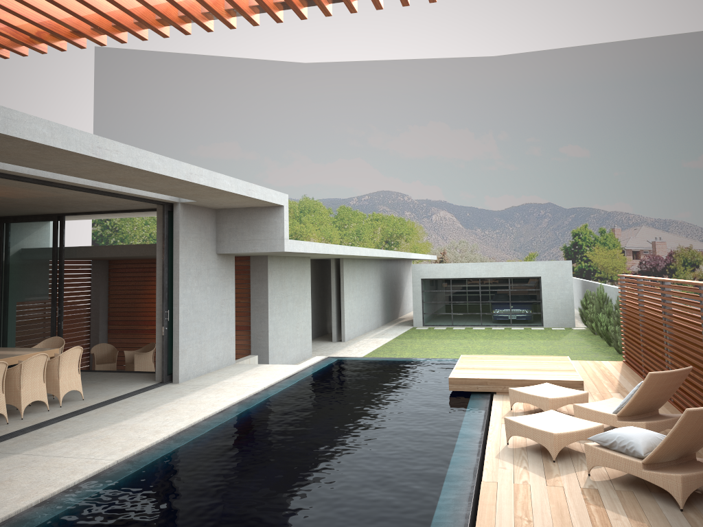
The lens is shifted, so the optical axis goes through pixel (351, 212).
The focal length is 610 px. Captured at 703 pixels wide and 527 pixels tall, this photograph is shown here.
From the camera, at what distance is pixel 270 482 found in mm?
5738

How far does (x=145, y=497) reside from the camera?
214 inches

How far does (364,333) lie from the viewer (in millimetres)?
24484

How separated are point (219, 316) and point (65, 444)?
5375mm

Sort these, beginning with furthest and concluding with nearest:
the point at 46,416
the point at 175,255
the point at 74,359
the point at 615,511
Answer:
1. the point at 175,255
2. the point at 74,359
3. the point at 46,416
4. the point at 615,511

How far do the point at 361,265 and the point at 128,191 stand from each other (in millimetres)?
15481

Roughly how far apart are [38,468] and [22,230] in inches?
313

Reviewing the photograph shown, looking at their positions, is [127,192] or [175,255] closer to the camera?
[127,192]

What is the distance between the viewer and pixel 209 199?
35.4 ft

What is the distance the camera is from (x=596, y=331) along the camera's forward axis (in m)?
20.7

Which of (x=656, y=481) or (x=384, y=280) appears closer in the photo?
(x=656, y=481)

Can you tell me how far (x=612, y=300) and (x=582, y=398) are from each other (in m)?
14.2

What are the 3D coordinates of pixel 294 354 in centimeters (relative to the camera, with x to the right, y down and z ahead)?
(-155, 389, 1662)

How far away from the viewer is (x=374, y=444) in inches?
272

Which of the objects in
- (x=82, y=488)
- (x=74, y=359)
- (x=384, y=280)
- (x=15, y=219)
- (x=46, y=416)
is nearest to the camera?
(x=82, y=488)

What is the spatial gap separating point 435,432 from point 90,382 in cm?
685

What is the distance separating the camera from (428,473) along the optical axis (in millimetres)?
5900

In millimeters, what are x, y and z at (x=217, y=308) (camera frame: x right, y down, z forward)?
(-2735, 1964, 12427)

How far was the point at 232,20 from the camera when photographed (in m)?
2.67

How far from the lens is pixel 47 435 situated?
7.58 m

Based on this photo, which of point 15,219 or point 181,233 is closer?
point 181,233

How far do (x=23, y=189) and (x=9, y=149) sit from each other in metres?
3.16

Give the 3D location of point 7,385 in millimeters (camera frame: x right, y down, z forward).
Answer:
(-4775, 2410, 8430)
